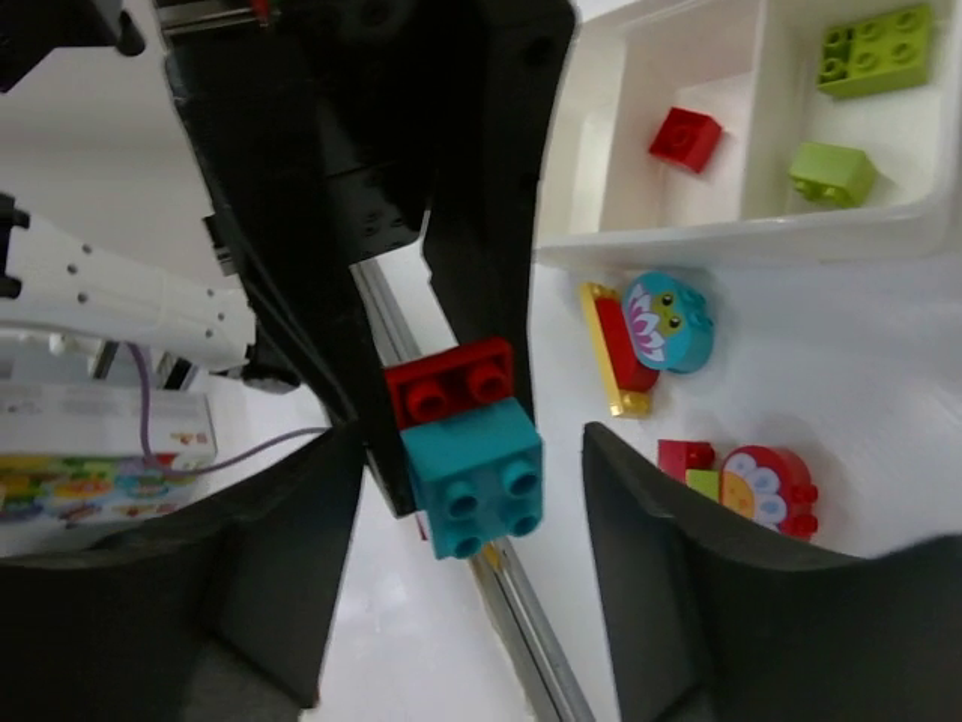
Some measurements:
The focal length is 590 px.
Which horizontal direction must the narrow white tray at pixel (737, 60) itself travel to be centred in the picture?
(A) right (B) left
(B) left
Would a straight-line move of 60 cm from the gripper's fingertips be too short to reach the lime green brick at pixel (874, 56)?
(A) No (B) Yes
(A) No
